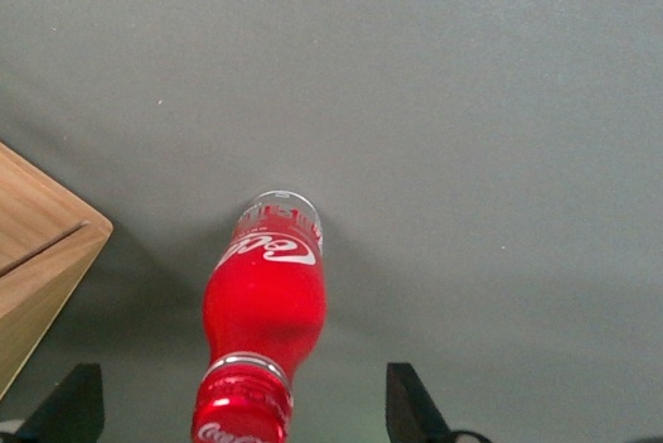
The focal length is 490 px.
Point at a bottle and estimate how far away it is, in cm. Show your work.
Pixel: (265, 293)
Edge pixels: (205, 327), (317, 338)
Size in the image = √((317 - 205)² + (338 - 327)²) = 113 px
Real size ≈ 4.3 cm
Distance from the camera = focal length × real size / size in the image = 490 × 4.3 / 113 = 18.6 cm
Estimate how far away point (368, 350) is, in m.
0.326
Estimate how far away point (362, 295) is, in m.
0.316
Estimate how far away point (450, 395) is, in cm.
33.1
